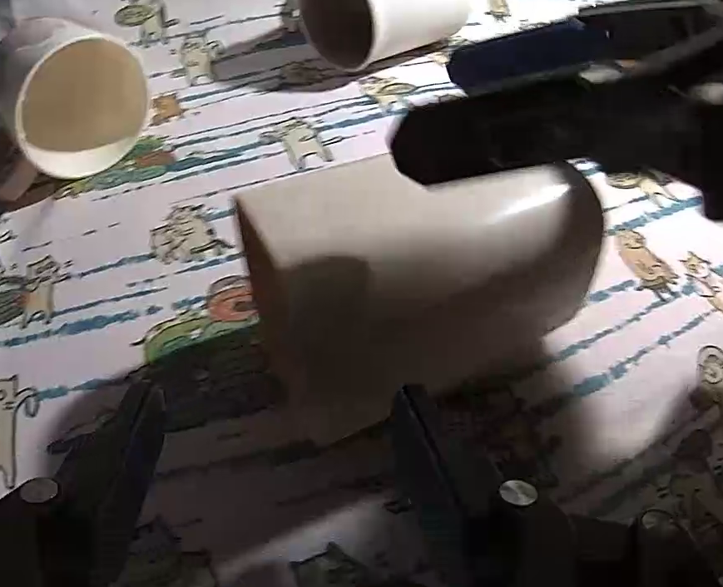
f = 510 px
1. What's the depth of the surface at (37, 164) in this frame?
about 0.222 meters
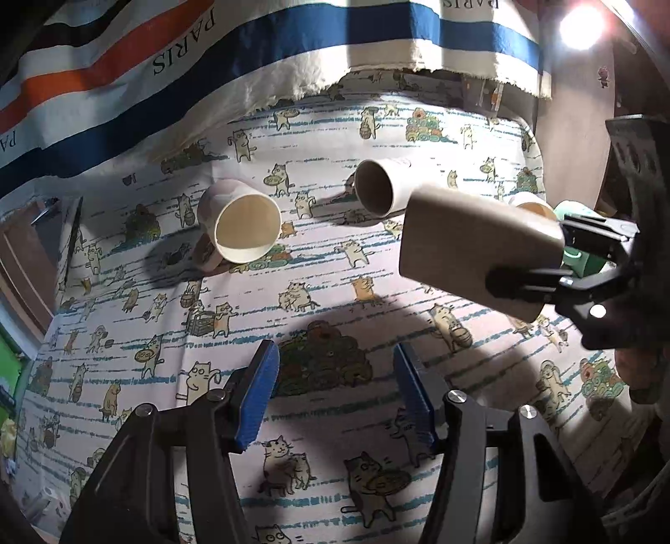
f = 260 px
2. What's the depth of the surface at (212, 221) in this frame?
about 0.241 meters
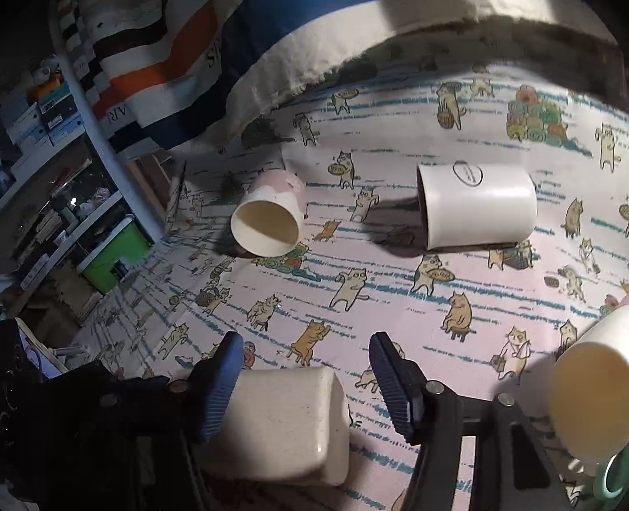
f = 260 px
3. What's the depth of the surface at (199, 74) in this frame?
about 0.309 meters
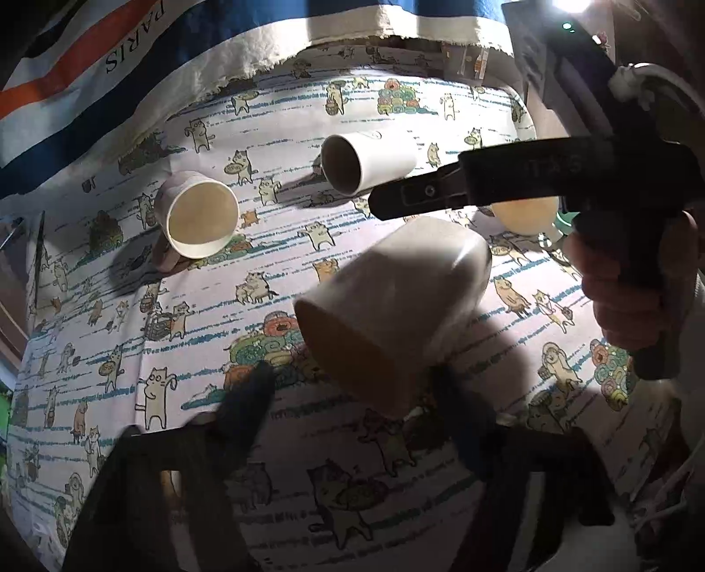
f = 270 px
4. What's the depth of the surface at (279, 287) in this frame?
about 0.218 meters
